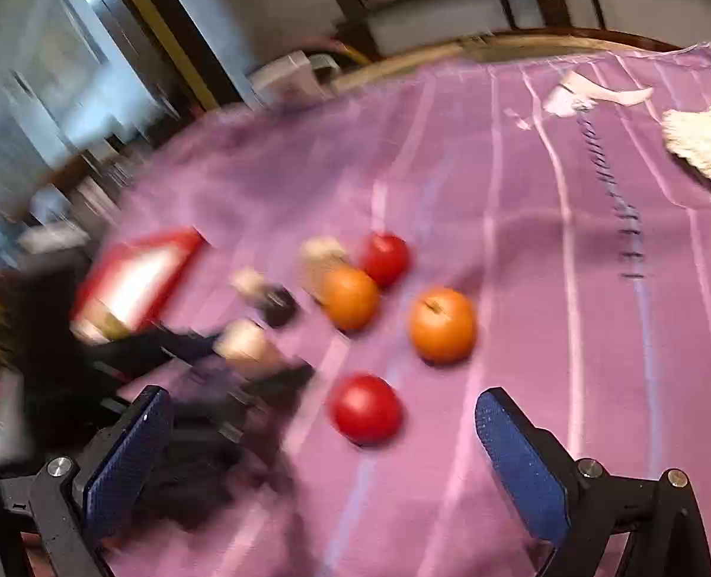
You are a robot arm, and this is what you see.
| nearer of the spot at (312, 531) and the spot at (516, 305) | spot at (312, 531) |
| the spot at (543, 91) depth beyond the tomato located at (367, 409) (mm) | 170 |
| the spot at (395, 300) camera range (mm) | 214 |
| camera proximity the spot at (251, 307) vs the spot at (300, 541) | spot at (300, 541) |
